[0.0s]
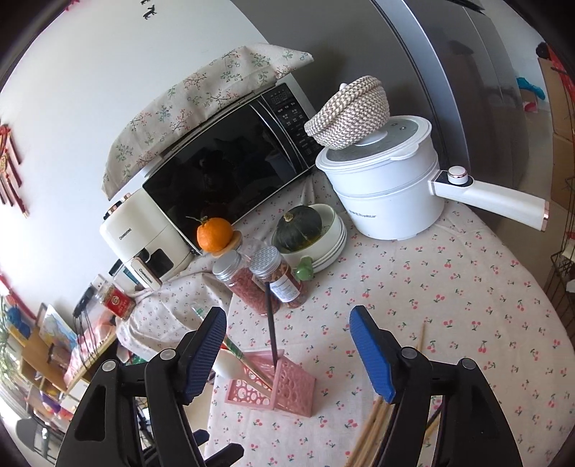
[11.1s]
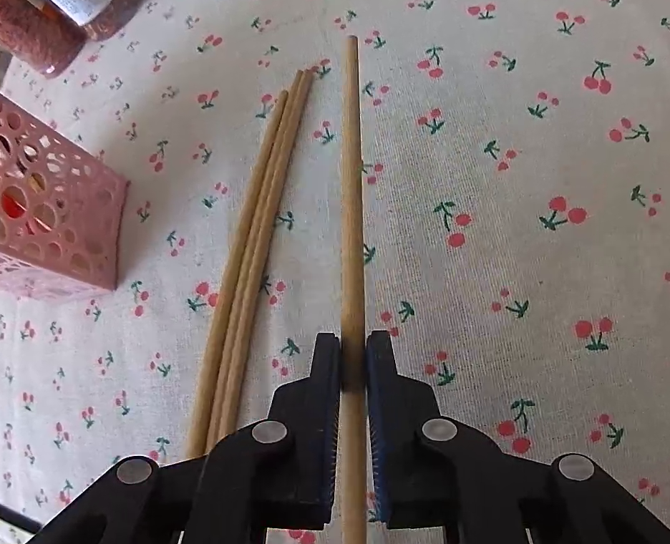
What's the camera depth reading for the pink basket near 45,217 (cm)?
17.2 cm
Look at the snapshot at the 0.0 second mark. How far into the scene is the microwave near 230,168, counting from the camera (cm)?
50.4 cm
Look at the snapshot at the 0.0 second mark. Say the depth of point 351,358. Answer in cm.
28.9 cm
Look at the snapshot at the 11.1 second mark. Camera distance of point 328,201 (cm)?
17.9 cm
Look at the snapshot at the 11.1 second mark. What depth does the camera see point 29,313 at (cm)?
23.7 cm
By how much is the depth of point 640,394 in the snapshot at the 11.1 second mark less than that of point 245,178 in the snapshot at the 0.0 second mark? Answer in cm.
41.0 cm
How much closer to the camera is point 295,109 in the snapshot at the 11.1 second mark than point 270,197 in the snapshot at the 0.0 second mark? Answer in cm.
42.6 cm
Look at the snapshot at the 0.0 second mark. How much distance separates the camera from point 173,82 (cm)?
56.1 cm
